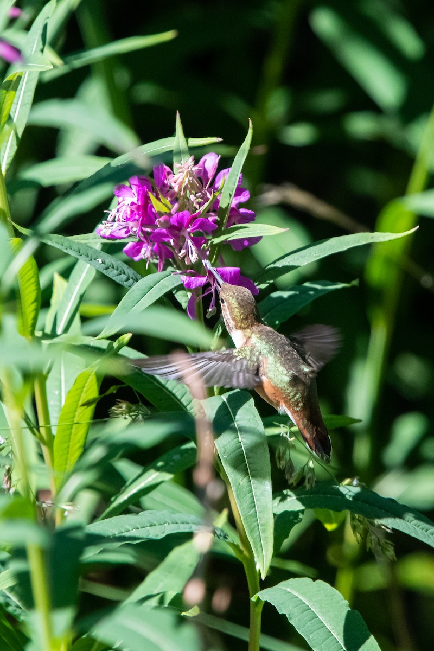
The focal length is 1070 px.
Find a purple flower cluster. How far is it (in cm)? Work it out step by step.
Location: (179, 221)
Edge pixels: (117, 185), (256, 288)
Size in pixels = sqrt((256 - 117)^2 + (288 - 185)^2) = 173 px
Physical size: about 6.1 cm
Depth = focal length * physical size / size in pixels = 1070 * 6.1 / 173 = 37.7 cm
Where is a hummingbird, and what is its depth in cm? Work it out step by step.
Location: (263, 363)
Edge pixels: (134, 359), (316, 388)
Size in pixels = sqrt((316 - 134)^2 + (388 - 359)^2) = 184 px
Physical size: about 7.2 cm
Depth = focal length * physical size / size in pixels = 1070 * 7.2 / 184 = 41.9 cm
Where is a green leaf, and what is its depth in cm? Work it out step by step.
Location: (245, 466)
Edge pixels: (228, 393), (265, 575)
Size in pixels = sqrt((265 - 228)^2 + (575 - 393)^2) = 186 px
Physical size: about 6.1 cm
Depth = focal length * physical size / size in pixels = 1070 * 6.1 / 186 = 35.1 cm
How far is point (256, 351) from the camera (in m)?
0.420
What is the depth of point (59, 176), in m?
0.448
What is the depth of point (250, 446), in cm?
35.4
